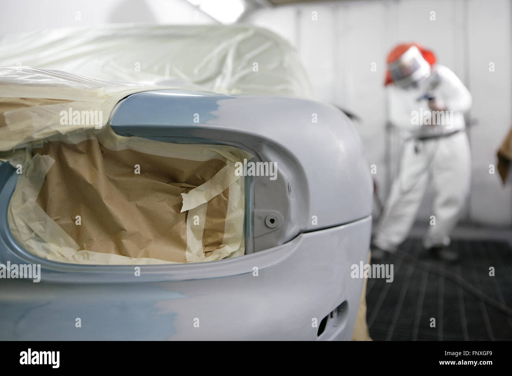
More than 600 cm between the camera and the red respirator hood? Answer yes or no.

no

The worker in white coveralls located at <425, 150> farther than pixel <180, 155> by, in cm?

Close to 232 cm.

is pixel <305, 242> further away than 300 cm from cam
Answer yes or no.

no

